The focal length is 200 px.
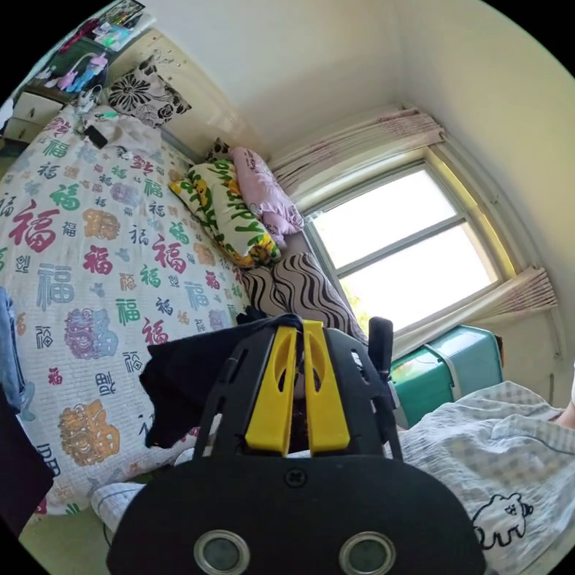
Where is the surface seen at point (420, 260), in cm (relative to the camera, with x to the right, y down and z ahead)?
(122.6, -29.0, 166.1)

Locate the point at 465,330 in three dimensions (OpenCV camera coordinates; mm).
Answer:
(1131, 232, 979)

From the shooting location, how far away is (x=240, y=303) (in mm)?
1480

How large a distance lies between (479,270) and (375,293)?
3.454 feet

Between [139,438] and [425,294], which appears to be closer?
[139,438]

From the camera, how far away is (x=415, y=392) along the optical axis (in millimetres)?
832

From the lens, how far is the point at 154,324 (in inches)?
29.40

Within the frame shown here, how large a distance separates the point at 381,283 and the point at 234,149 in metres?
1.851

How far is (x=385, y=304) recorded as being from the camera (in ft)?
5.766

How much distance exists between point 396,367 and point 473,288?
110.6 centimetres

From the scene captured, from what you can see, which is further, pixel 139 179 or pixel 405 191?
pixel 405 191

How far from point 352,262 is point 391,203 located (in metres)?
0.773

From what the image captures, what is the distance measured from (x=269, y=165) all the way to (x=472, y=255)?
221.9cm

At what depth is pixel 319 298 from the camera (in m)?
1.512

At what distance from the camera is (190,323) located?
3.075 feet

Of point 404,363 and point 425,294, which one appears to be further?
point 425,294

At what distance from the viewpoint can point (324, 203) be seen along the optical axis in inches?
86.14

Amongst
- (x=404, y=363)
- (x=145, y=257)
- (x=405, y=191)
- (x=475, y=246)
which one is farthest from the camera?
(x=405, y=191)

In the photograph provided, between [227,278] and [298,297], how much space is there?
0.541 m

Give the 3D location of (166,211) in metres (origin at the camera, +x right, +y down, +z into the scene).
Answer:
(-0.749, -0.487, 1.126)

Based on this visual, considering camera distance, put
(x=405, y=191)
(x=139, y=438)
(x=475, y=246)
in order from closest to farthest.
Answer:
(x=139, y=438) → (x=475, y=246) → (x=405, y=191)

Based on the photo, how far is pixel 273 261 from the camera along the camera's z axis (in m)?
1.888

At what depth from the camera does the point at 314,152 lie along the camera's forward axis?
1890mm
